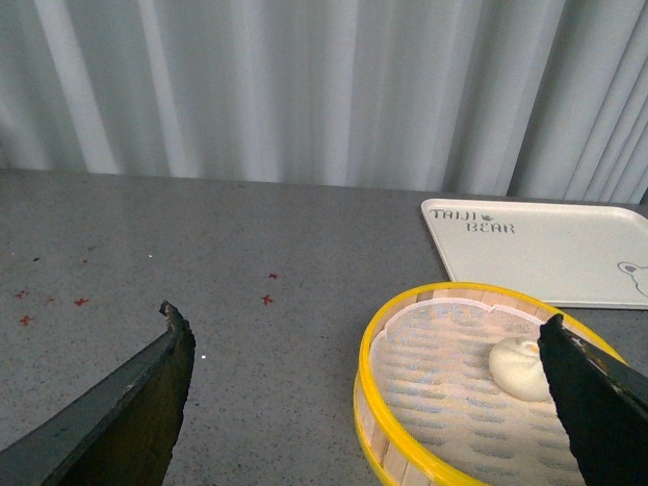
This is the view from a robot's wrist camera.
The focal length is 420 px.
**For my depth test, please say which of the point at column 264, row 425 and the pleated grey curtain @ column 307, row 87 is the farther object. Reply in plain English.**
It would be the pleated grey curtain @ column 307, row 87.

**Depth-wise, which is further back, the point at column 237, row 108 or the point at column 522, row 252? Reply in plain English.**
That would be the point at column 237, row 108.

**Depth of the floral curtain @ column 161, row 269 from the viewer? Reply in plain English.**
I don't see the floral curtain anywhere in the frame.

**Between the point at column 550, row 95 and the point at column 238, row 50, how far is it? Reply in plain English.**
roughly 20.2 inches

